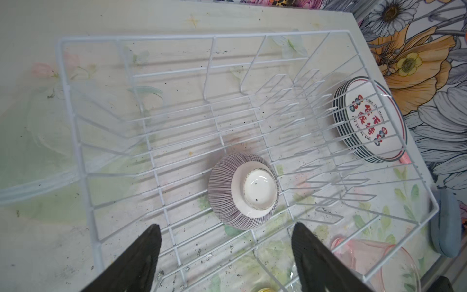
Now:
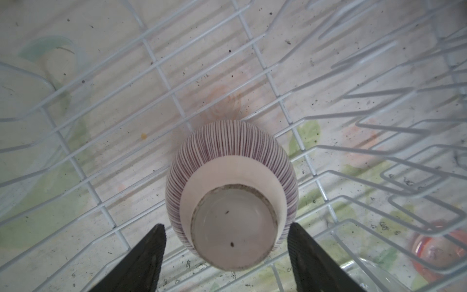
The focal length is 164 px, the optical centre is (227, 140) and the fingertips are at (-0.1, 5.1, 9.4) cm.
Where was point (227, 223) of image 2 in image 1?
[256, 188]
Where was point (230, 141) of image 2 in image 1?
[254, 157]
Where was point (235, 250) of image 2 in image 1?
[258, 202]
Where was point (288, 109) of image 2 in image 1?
[271, 155]
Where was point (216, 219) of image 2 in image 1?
[251, 186]
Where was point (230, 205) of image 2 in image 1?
[257, 180]
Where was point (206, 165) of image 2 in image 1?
[247, 162]
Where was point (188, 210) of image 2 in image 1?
[242, 176]
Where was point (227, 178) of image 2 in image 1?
[259, 166]
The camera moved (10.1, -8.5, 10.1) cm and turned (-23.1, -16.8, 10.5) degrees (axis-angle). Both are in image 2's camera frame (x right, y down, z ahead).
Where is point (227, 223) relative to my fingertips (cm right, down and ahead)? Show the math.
Match in image 1: (256, 188)
Lens distortion: small
Without the rotation = (256, 188) rotated by (23.1, 16.8, -10.5) degrees = (312, 111)
Disparity in y = 111 - 223 = -112 px
Pixels from centre = 111 - 140 = -29 px
Depth = (focal length · move down - pixels from centre · move ahead) / disparity = (164 · (-8.5) - (-29) · 10.1) / (-112) = (-1394 - (-292.9)) / (-112) = -1101.1 / (-112) = 9.8 cm
Right of the camera ≈ 0.0 cm
Down from the camera ≈ 4.7 cm
Offset = (right, down, depth) - fingertips = (0.0, 4.7, 9.8) - (-0.1, 5.1, 9.4) = (0.1, -0.4, 0.4) cm
Between the fingers? maybe
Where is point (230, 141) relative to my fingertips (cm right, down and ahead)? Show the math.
Match in image 1: (254, 157)
Lens distortion: small
Without the rotation = (254, 157) rotated by (23.1, 16.8, -10.5) degrees = (307, 76)
Disparity in x = 307 - 230 = 77 px
Pixels from centre = 307 - 227 = 80 px
Depth = (focal length · move right - pixels from centre · move ahead) / disparity = (164 · 10.1 - 80 · 10.1) / 77 = (1656.4 - 808) / 77 = 848.4 / 77 = 11.0 cm
Right of the camera = (x - centre x) · depth / focal length = (230 - 227) · 11.0 / 164 = 0.2 cm
Down from the camera = (y - centre y) · depth / focal length = (141 - 140) · 11.0 / 164 = 0.1 cm
Offset = (right, down, depth) - fingertips = (0.2, 0.1, 11.0) - (-0.1, 5.1, 9.4) = (0.3, -5.0, 1.6) cm
Between the fingers? no
